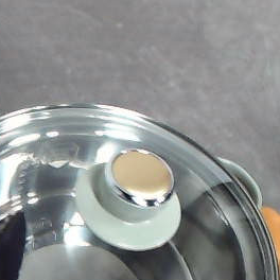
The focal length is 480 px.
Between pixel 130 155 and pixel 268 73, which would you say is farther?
pixel 268 73

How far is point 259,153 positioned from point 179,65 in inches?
7.79

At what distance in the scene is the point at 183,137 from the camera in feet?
1.40

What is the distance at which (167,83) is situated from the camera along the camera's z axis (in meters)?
0.72

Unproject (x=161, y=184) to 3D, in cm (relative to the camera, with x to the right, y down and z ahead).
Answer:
(1.4, 2.8, 30.3)

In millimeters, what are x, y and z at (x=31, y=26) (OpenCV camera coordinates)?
(-159, -168, 711)

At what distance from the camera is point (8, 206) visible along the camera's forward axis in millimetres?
370

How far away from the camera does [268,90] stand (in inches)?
31.19

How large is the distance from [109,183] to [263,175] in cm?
39.2

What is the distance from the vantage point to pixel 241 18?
0.96 m

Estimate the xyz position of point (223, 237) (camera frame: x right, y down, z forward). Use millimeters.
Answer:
(69, 81, 400)

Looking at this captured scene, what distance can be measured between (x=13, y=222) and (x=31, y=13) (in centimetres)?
66.1

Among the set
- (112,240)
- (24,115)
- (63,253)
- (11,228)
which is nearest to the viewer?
(11,228)

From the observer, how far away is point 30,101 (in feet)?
1.96

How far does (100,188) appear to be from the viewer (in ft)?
0.98

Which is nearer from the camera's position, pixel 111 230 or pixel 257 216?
pixel 111 230

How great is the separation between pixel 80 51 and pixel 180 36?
0.683ft

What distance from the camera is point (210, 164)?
16.52 inches

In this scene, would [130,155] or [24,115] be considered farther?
[24,115]

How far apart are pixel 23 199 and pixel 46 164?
3.2 centimetres

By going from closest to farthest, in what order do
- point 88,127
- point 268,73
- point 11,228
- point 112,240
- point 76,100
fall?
point 11,228 < point 112,240 < point 88,127 < point 76,100 < point 268,73

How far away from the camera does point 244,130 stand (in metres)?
0.69

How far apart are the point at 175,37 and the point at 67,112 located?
465mm
